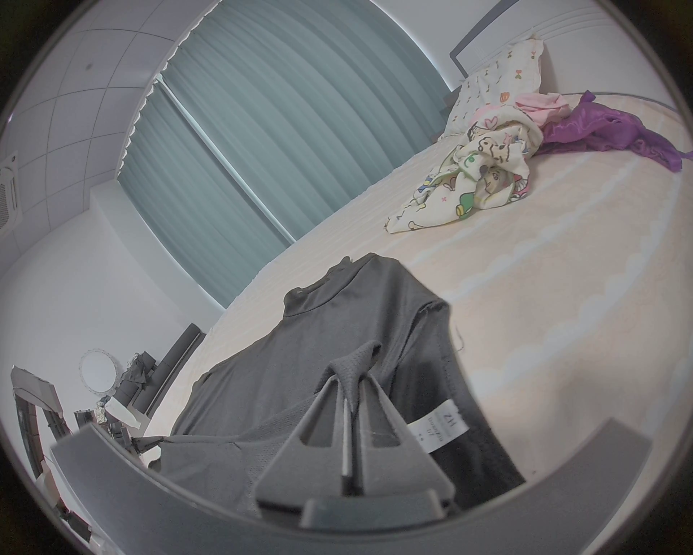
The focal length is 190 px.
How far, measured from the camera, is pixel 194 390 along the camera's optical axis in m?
0.359

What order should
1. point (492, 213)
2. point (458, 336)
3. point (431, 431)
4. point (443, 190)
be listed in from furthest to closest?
point (443, 190) → point (492, 213) → point (458, 336) → point (431, 431)

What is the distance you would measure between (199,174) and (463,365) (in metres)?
2.202

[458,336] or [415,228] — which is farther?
[415,228]

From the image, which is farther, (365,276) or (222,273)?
(222,273)

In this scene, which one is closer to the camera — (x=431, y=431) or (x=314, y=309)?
(x=431, y=431)

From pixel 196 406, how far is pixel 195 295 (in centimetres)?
241.2

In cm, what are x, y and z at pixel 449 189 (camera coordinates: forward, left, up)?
(22.1, -14.1, 12.0)

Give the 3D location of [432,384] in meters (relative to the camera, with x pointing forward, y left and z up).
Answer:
(0.099, -0.053, -0.065)

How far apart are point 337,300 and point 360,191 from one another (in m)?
1.367

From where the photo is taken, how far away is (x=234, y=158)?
4.265 ft

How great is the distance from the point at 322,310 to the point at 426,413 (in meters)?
0.194

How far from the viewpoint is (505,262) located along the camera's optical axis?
0.421ft

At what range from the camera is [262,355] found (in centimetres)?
27.4

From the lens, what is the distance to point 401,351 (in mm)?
131

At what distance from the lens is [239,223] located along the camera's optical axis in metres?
1.631

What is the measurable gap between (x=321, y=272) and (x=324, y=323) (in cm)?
19.4

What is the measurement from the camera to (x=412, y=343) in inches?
5.15

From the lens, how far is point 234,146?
124.6 centimetres

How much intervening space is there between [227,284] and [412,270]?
7.948 feet

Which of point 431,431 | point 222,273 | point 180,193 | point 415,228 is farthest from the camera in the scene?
point 222,273

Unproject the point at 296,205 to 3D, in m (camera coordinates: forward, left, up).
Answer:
(1.512, 0.419, 0.616)

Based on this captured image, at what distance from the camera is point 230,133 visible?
3.874ft
